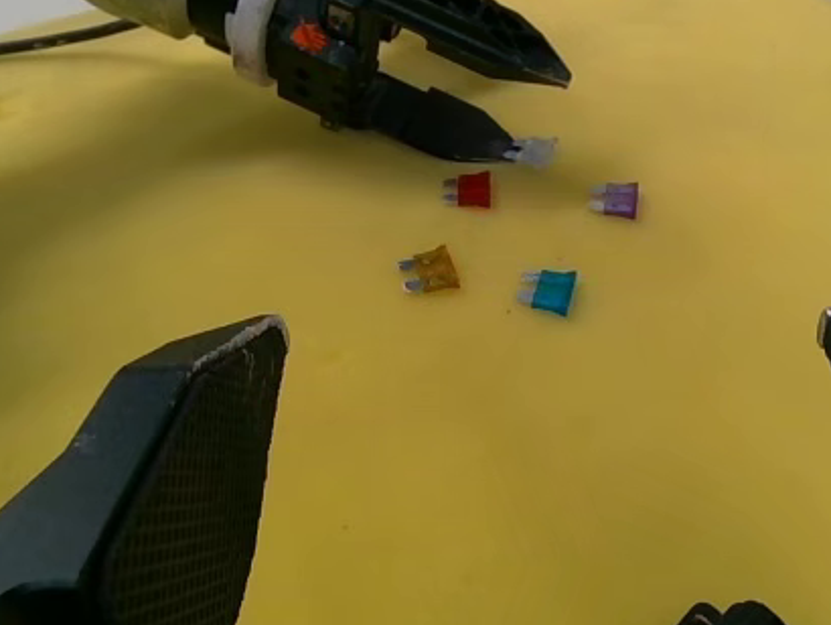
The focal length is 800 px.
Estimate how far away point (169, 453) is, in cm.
6.7
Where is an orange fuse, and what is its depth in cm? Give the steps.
Position in the image: (428, 268)
Edge pixels: (406, 276), (453, 266)
Size in pixels = sqrt((453 - 406)^2 + (276 - 266)^2) = 48 px
Actual size: about 1.7 cm
Depth = focal length * actual size / size in pixels = 800 * 1.7 / 48 = 28.3 cm
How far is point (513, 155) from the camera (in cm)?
32.8
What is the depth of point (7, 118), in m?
0.34
